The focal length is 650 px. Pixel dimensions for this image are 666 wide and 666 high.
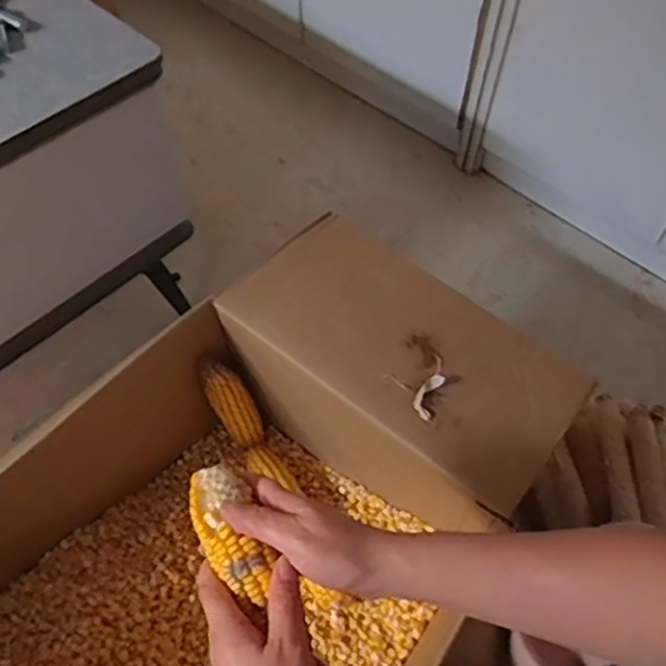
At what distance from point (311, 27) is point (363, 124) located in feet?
0.718

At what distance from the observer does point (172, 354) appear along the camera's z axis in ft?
3.343

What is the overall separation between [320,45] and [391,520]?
1010 mm

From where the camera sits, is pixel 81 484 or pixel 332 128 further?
pixel 332 128

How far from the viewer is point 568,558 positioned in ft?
1.244

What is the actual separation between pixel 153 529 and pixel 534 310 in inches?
29.03

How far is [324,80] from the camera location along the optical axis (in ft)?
4.743

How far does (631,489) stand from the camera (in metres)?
0.796

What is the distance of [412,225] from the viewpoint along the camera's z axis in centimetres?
125.4

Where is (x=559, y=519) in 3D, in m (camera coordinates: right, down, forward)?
(0.298, 0.245, 0.846)

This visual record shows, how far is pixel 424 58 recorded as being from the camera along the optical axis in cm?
120.7

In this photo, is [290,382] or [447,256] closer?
[290,382]

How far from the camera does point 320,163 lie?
1.334m

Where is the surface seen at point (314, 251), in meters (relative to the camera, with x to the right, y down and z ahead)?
(-0.023, -0.099, 0.796)

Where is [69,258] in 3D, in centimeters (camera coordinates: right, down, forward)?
(-39.1, -11.1, 98.4)

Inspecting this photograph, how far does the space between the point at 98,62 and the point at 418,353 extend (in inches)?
17.87

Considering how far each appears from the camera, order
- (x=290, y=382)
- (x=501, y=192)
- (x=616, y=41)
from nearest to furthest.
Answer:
(x=290, y=382), (x=616, y=41), (x=501, y=192)

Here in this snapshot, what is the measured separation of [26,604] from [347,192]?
903mm

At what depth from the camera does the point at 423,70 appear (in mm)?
1227

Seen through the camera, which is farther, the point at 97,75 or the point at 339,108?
the point at 339,108

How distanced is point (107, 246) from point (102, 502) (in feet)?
1.282

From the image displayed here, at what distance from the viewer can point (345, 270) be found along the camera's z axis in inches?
30.84

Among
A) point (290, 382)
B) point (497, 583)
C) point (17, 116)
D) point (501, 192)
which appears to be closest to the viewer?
point (497, 583)
